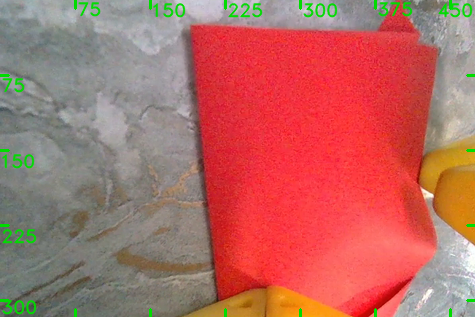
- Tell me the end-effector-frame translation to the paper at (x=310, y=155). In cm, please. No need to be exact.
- Shift 1 cm right, 4 cm up and 1 cm forward.
